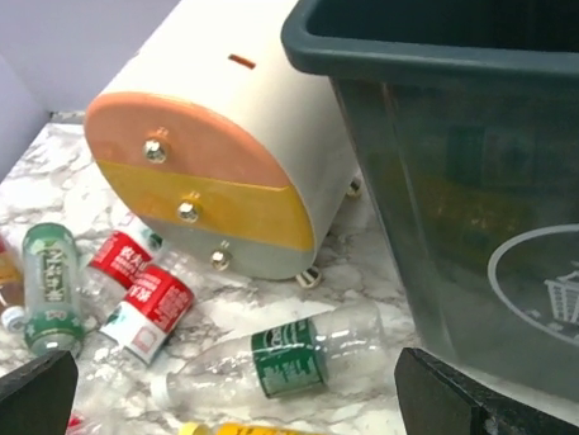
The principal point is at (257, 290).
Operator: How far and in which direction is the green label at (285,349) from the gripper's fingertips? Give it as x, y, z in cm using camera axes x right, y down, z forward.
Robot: (3.2, 3.3, 33.4)
